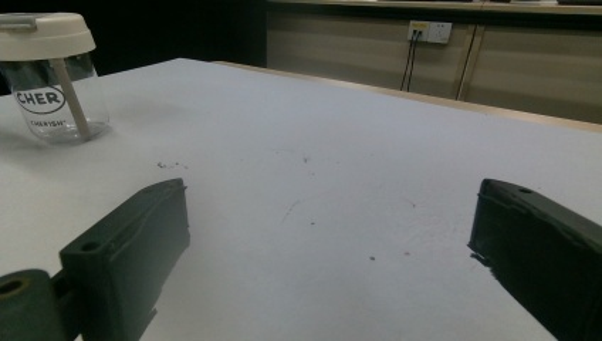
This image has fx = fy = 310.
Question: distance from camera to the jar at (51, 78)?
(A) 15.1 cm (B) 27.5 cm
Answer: (B) 27.5 cm

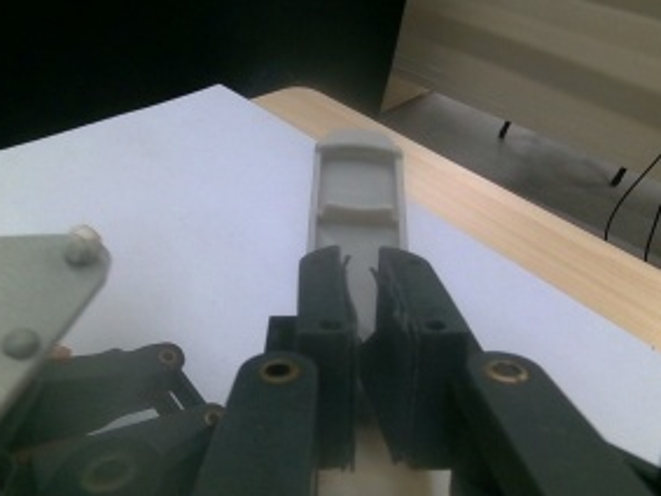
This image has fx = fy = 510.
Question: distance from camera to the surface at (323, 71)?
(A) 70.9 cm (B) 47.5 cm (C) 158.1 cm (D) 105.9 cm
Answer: (D) 105.9 cm

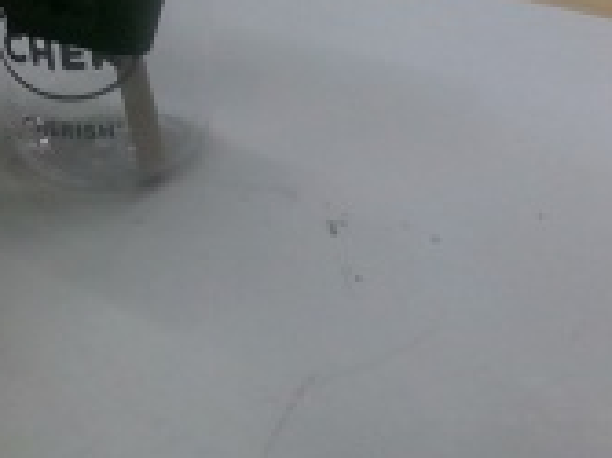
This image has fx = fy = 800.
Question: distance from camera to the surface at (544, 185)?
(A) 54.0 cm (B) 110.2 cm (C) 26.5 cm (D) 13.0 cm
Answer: (C) 26.5 cm

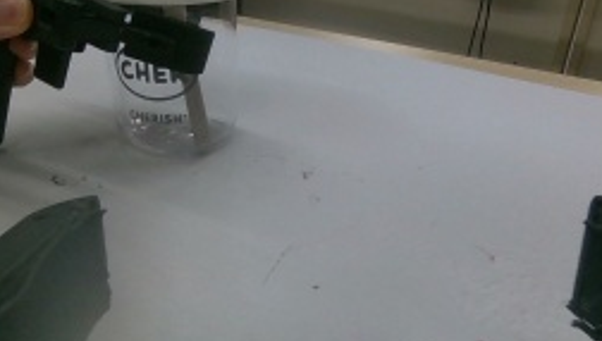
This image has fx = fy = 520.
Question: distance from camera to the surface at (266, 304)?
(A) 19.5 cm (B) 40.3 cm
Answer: (A) 19.5 cm

